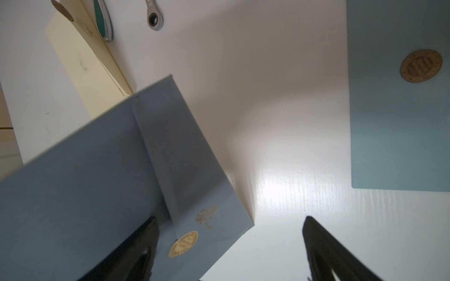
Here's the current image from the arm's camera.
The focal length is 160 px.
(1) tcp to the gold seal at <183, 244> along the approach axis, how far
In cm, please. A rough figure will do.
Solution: 1
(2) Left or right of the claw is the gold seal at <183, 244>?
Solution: left
